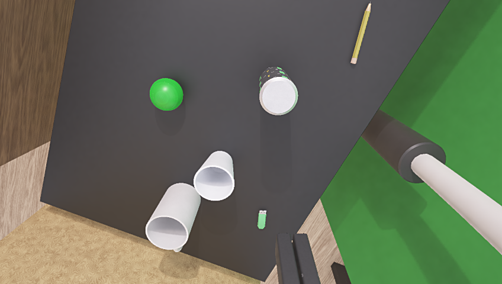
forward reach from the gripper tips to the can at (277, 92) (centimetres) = 26.2
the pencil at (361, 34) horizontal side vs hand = right
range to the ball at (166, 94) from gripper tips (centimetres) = 38.2
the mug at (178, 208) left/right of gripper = left
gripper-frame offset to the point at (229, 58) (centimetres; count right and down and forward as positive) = (-5.5, -4.0, 40.0)
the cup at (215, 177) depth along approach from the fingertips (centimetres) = 37.1
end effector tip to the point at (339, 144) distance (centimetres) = 43.7
